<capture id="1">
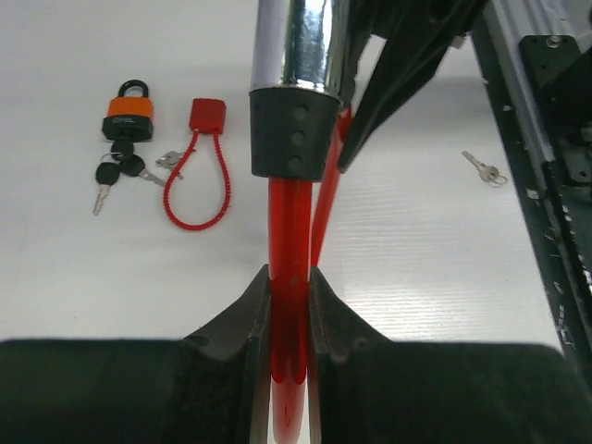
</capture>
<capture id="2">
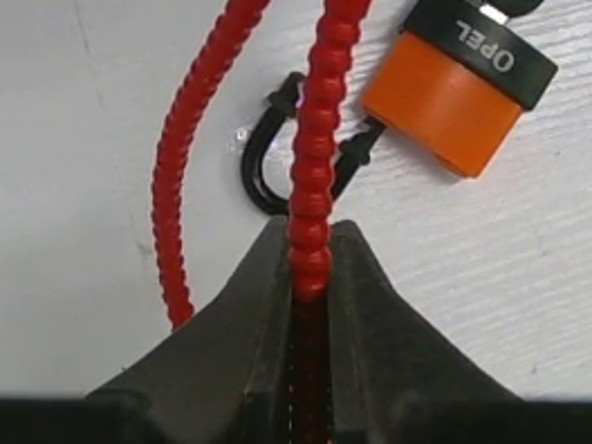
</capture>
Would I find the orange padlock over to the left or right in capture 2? Right.
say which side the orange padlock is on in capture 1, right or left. Left.
